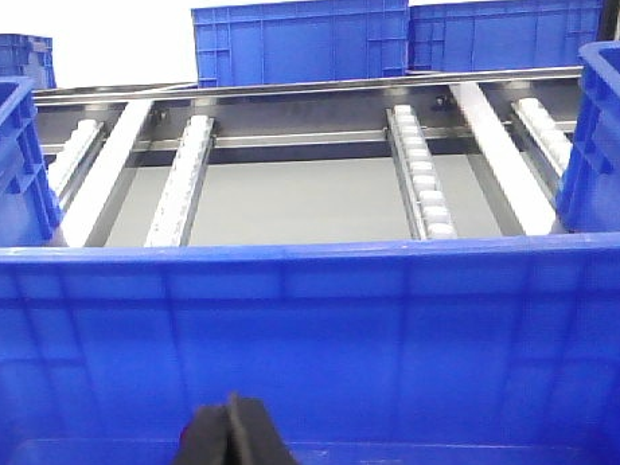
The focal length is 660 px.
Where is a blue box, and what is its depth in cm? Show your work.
Pixel: (326, 39)
Edge pixels: (197, 49), (406, 34)
Apparent span = √((406 - 197)² + (49 - 34)²) = 210 px
Real span ≈ 42.1 cm
Depth = focal length × real span / apparent span = 660 × 42.1 / 210 = 132.3 cm
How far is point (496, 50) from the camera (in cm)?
163.0
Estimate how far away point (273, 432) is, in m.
0.099
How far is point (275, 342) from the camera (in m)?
0.412
